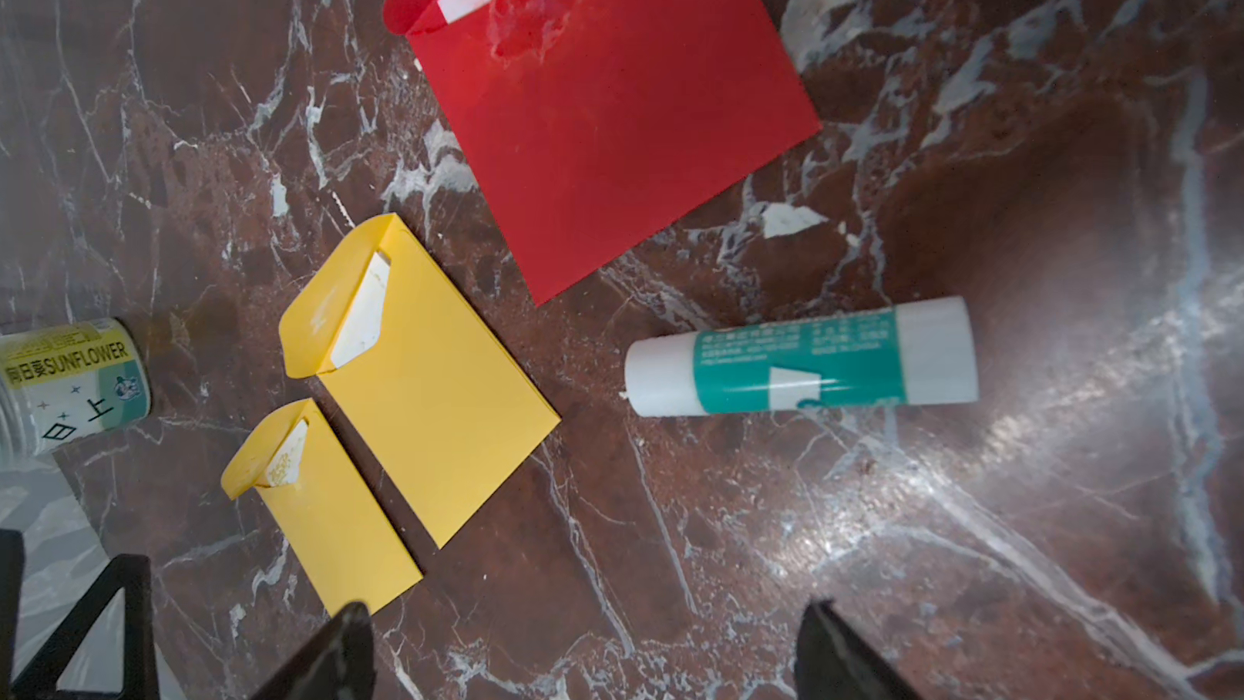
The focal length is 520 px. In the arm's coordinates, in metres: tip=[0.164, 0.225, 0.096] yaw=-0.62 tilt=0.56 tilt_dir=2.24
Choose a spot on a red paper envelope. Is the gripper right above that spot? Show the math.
Red paper envelope: pixel (604, 100)
Where the gripper would land: (730, 412)
Gap right in the image ~ -0.048 m
Gap up in the image ~ 0.090 m
Image right, in the arm's axes = (cos(yaw), sin(yaw)) = (cos(-0.62), sin(-0.62)) = (0.814, -0.581)
Image up, in the arm's axes = (-sin(yaw), cos(yaw)) = (0.581, 0.814)
Move = gap right * image right + gap up * image up = -0.048 * (0.814, -0.581) + 0.090 * (0.581, 0.814) = (0.013, 0.101) m
Target = tip + move = (0.164, 0.225) + (0.013, 0.101) = (0.177, 0.326) m
Distance to move = sqrt(0.013**2 + 0.101**2) = 0.102 m
Lined up (within 0.02 m)? 0.102 >= 0.02, so no
